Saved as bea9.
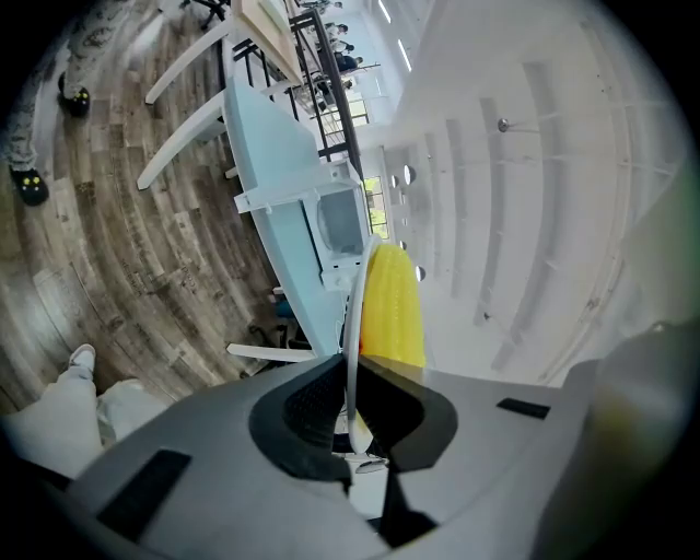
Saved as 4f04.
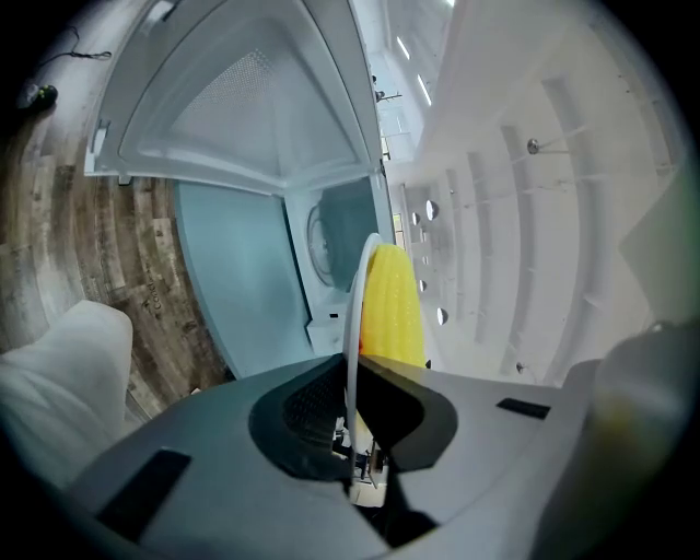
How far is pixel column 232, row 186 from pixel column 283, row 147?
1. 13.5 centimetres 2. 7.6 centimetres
1.

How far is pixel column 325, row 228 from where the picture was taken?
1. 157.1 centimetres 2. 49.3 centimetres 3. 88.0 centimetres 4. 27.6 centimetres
2.

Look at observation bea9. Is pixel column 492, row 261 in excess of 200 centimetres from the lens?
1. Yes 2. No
1.

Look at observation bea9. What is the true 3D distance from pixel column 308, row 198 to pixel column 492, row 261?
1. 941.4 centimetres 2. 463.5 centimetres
2.

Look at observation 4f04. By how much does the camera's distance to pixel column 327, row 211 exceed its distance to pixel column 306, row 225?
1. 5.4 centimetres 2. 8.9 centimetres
2.

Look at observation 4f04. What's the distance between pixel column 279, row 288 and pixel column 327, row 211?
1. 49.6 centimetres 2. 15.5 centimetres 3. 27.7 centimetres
3.

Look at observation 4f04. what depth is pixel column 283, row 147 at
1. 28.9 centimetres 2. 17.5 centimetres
2.

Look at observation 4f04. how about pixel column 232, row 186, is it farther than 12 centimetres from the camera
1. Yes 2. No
1.

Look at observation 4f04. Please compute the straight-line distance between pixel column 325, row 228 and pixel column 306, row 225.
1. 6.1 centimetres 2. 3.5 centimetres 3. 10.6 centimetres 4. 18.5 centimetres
3.

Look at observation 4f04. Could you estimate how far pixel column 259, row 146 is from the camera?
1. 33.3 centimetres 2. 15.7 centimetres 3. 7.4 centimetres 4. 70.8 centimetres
2.

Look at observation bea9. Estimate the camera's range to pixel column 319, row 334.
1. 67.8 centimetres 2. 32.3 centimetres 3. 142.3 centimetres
1.

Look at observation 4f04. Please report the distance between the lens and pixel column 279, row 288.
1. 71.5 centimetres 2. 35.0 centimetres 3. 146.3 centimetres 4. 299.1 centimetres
2.

